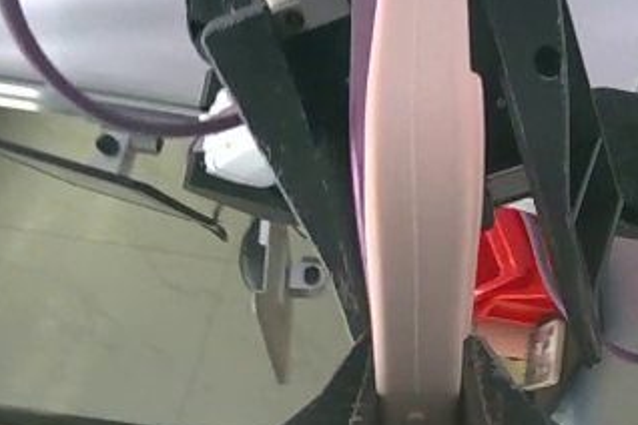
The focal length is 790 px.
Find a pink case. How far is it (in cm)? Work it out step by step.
Location: (420, 125)
Edges: (368, 269), (474, 269)
Apparent size = 474 - 368 = 106 px
Physical size ≈ 1.3 cm
Distance from the camera = focal length · physical size / apparent size = 790 · 1.3 / 106 = 9.7 cm
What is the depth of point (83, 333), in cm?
303.0
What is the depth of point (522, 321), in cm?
99.5
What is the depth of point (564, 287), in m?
0.202
